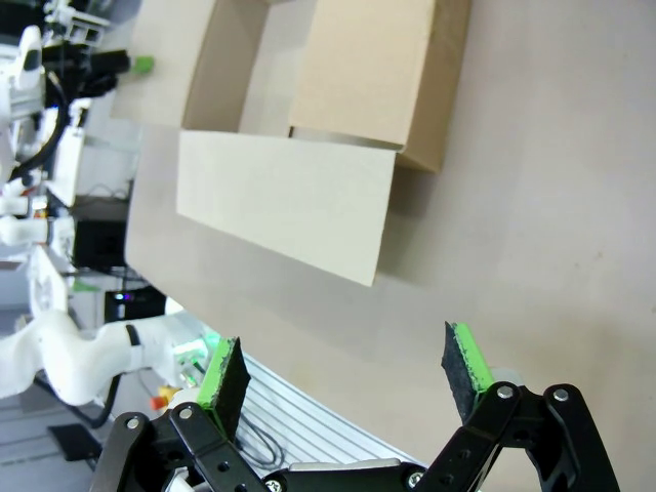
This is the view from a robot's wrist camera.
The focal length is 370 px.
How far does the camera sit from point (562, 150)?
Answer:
12 inches
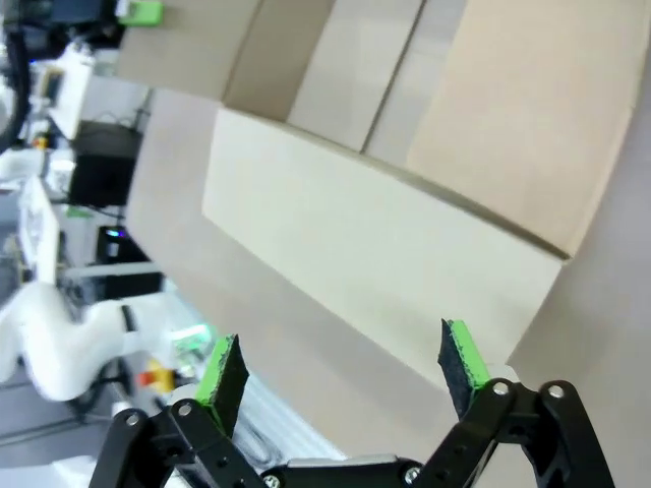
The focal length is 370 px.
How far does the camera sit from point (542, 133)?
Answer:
7 inches
